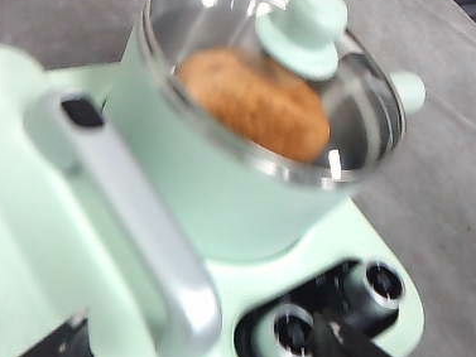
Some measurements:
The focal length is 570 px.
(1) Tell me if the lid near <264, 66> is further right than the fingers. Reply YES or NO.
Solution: YES.
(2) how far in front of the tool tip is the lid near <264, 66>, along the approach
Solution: Around 203 mm.
